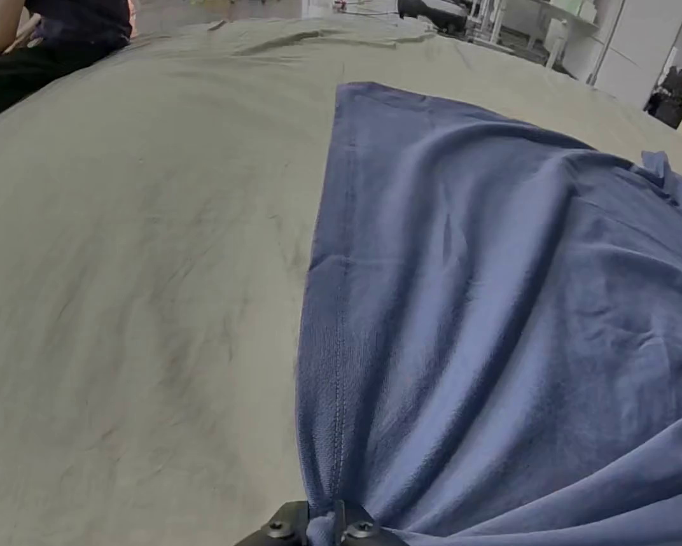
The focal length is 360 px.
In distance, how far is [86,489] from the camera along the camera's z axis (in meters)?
0.109

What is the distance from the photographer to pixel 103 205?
0.235 m

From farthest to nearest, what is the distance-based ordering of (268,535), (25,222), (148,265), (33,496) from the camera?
(25,222) → (148,265) → (33,496) → (268,535)

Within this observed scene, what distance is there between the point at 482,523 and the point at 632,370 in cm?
14.2

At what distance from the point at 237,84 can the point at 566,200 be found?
1.232 ft

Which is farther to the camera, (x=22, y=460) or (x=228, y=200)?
(x=228, y=200)

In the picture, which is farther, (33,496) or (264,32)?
(264,32)

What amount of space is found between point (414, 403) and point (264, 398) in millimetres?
66

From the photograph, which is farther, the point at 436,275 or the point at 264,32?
the point at 264,32

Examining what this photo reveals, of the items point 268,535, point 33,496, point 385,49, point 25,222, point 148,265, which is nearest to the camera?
point 268,535

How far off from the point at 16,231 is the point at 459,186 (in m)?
0.352

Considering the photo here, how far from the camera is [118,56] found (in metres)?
0.577

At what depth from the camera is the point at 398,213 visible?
0.772ft

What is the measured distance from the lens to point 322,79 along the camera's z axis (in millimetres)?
422

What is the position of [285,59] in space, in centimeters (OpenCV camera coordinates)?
(-7.5, -32.0, 48.2)

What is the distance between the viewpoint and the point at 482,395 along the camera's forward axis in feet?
0.501

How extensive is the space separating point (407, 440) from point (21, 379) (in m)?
0.201

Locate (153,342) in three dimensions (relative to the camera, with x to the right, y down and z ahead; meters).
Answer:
(-0.094, 0.032, 0.163)

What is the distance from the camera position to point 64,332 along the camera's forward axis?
16.0 cm

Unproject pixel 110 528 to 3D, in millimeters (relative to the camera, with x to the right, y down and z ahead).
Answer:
(-95, 100, 101)

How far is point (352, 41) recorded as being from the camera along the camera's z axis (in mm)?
598

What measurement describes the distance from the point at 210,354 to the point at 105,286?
0.086 m

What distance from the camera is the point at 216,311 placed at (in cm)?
17.8
